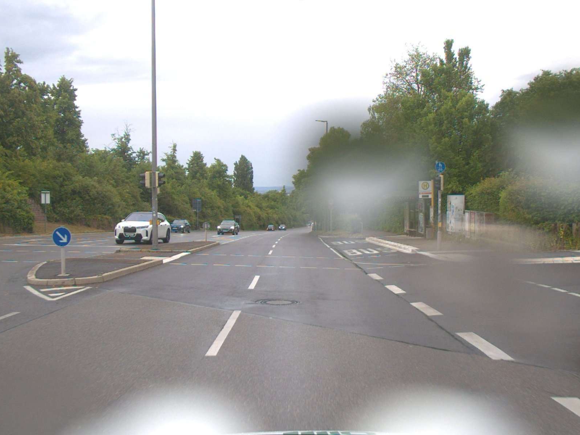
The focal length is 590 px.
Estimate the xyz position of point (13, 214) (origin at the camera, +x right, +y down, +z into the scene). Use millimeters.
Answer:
(-17564, -194, 37518)

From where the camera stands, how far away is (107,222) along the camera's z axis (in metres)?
51.9

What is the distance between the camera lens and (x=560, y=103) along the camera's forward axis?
94.9 ft

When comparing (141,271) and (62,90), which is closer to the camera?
(141,271)

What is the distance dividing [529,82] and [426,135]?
377 inches

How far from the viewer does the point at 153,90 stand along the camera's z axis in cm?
2388

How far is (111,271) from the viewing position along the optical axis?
1430 cm

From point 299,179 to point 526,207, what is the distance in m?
39.1

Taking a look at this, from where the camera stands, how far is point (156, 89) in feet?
78.5

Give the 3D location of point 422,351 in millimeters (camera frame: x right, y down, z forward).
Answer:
(1559, 1501, 6859)

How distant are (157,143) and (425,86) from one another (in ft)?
62.2

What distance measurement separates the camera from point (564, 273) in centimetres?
1404

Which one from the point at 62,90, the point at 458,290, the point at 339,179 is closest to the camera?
the point at 458,290

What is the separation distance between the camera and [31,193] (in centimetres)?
4569

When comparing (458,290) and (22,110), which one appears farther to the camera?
(22,110)

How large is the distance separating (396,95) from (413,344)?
33.5 m

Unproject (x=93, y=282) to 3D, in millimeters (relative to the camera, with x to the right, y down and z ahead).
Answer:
(-4253, 1352, 12751)

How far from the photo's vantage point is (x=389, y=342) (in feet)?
24.5

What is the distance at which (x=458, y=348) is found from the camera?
7.20m

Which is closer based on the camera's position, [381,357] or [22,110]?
[381,357]

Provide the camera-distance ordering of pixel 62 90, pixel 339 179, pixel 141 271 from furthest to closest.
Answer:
pixel 62 90 → pixel 339 179 → pixel 141 271

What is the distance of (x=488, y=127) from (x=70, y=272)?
25316 millimetres

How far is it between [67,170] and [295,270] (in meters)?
39.0
